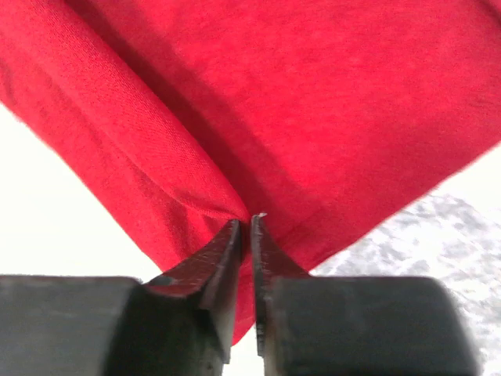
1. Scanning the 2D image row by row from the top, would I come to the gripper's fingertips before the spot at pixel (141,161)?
No.
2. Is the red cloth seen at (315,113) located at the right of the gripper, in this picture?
Yes.
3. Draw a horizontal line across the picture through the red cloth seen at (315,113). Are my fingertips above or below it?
The fingertips appear below the red cloth seen at (315,113) in the picture.
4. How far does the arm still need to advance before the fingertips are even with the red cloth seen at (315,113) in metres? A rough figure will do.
Moving straight along its axis, the tool tip reaches the level of the red cloth seen at (315,113) after 0.04 m.
